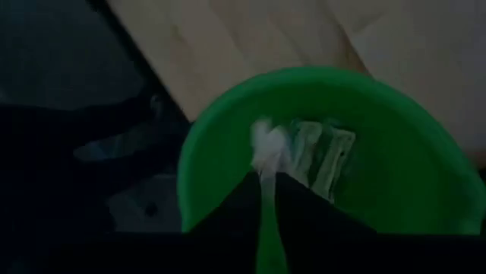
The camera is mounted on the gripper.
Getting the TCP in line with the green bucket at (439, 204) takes 4 inches right and 1 inch down.
